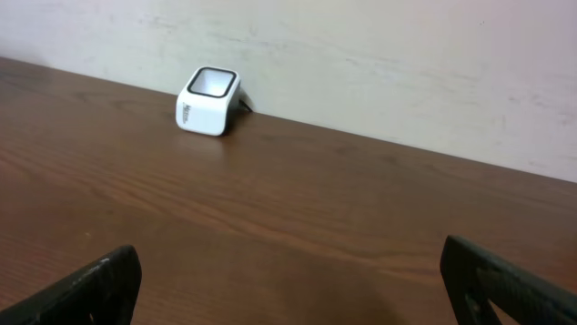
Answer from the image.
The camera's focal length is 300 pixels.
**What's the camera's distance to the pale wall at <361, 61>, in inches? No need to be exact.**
Roughly 22 in from the viewpoint.

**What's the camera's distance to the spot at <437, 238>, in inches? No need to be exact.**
Roughly 15 in from the viewpoint.

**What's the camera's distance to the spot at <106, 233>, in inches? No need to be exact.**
Roughly 12 in from the viewpoint.

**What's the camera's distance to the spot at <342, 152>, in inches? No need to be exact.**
Roughly 21 in from the viewpoint.

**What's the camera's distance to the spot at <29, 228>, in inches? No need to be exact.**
Roughly 12 in from the viewpoint.

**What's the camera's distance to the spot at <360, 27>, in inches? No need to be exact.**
Roughly 21 in from the viewpoint.

